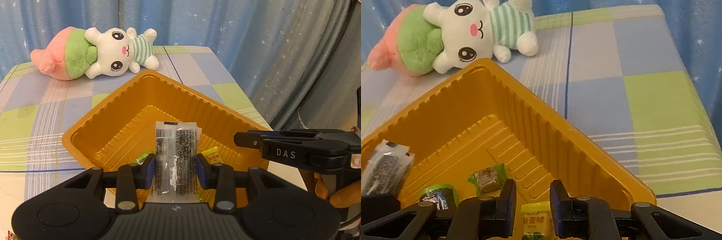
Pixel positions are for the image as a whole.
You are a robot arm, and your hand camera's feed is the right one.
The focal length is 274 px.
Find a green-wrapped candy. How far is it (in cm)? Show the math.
Position in the image: (489, 177)
Opposite edges: (484, 168), (493, 192)
Apparent size = √((493 − 484)² + (192 − 168)²) = 26 px
Real size ≈ 2.5 cm
Depth = focal length × real size / apparent size = 274 × 2.5 / 26 = 26.3 cm
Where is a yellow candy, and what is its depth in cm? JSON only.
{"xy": [535, 226], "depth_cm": 21.3}
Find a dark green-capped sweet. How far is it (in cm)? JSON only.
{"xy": [437, 195], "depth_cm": 25.9}
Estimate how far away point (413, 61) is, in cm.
43.2
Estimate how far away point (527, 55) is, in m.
0.43
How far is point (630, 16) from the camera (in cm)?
44.8
